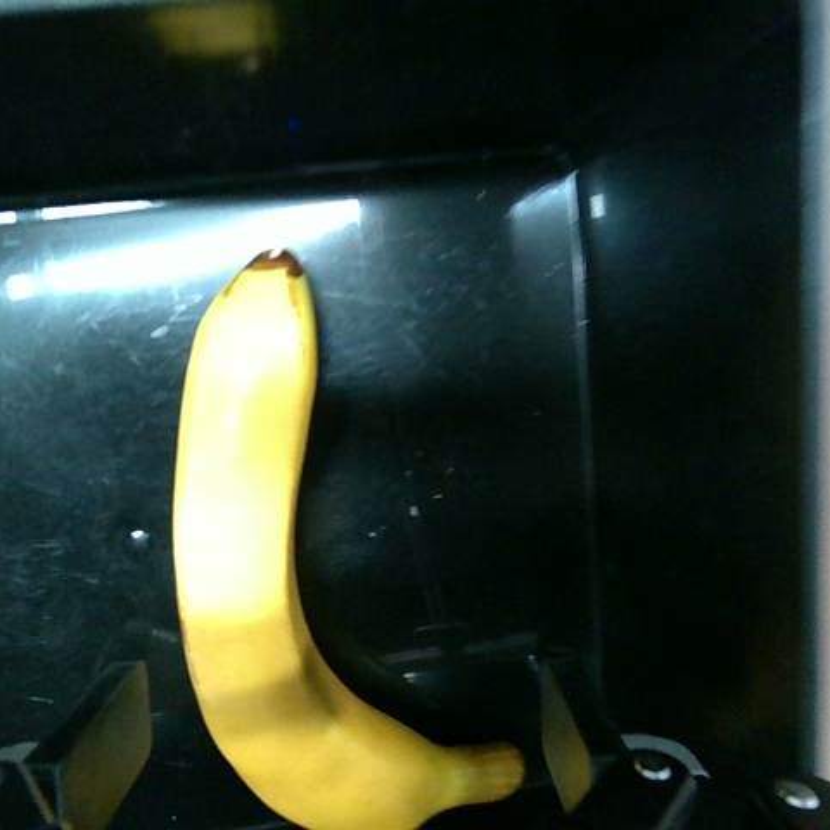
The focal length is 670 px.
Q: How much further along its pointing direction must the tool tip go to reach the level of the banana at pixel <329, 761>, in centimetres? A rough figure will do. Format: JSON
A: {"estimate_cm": 3}
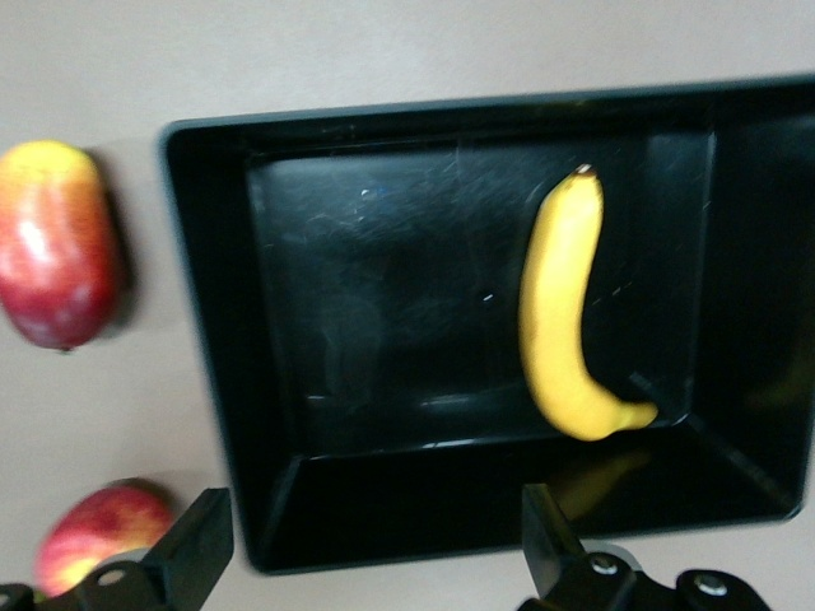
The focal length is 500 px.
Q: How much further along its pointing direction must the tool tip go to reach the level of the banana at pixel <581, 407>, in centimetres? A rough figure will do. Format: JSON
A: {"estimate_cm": 16}
